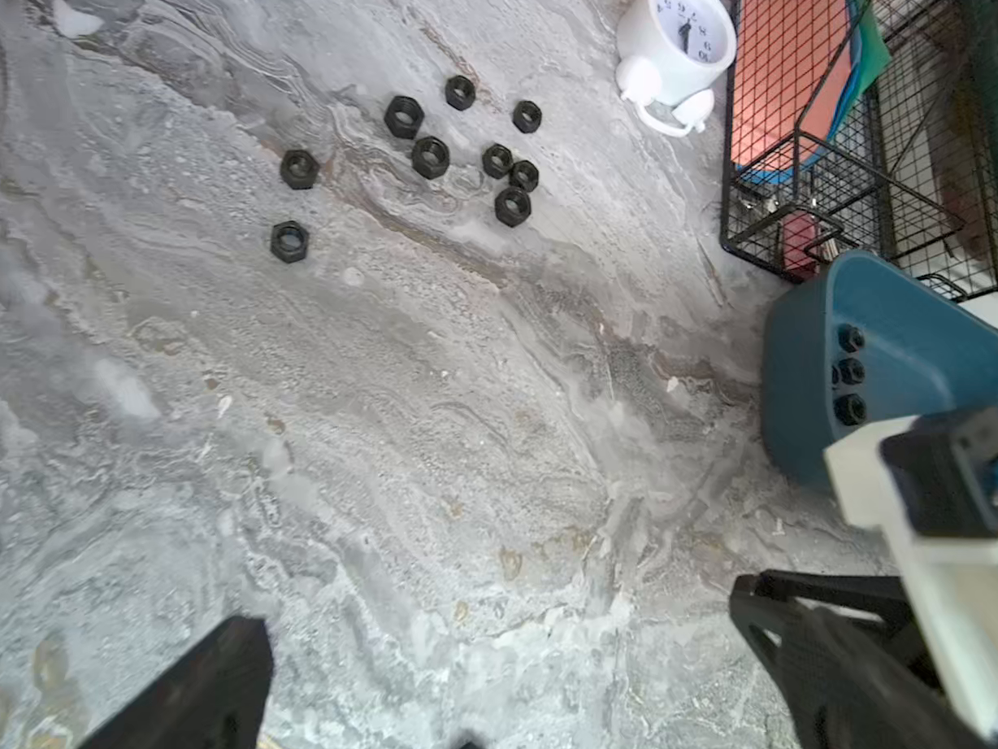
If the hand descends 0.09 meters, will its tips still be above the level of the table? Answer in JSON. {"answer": true}
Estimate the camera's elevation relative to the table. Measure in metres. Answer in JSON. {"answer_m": 0.29}
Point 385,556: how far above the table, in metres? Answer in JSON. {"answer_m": 0.00}
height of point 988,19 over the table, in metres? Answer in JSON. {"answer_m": 0.11}
